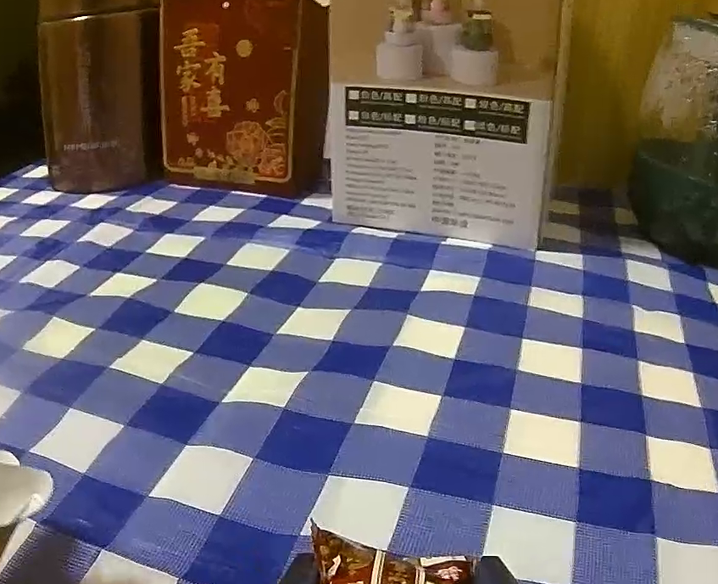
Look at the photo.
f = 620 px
### I'd like the distance from the camera to the brown canister near (93, 69).
42.9 cm.

### Pick the nearer of the red box near (229, 78) and point (644, 466).
Point (644, 466).

### Point (204, 115) — depth?
44.1 cm.

